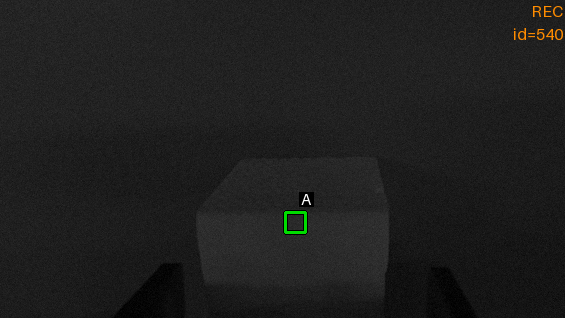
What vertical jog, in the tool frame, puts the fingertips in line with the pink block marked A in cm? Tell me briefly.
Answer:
3.8 centimeters up relative to the gripper axis.
